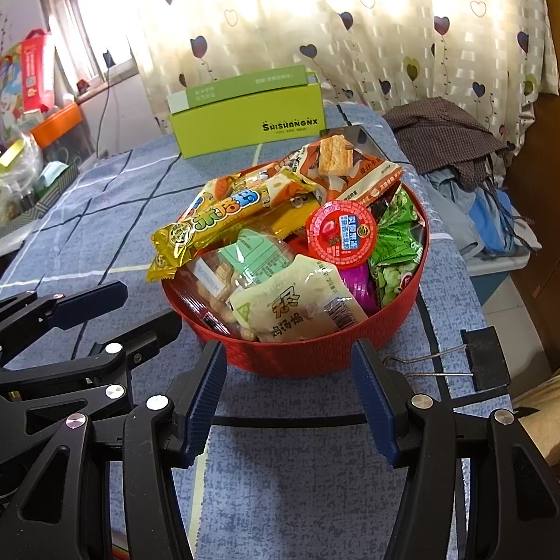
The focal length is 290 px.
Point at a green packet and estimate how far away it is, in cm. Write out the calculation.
Pixel: (257, 256)
Edge pixels: (236, 271), (275, 238)
Size in pixels = sqrt((275 - 236)^2 + (271 - 238)^2) = 51 px
Real size: about 3.5 cm
Depth = focal length * real size / size in pixels = 290 * 3.5 / 51 = 19.9 cm
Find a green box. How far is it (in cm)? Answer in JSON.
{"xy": [238, 115], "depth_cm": 42.6}
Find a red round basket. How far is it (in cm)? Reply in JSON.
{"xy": [325, 354], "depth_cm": 15.8}
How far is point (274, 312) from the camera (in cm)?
16.8
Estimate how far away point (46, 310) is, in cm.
12.5
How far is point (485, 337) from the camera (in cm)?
17.4
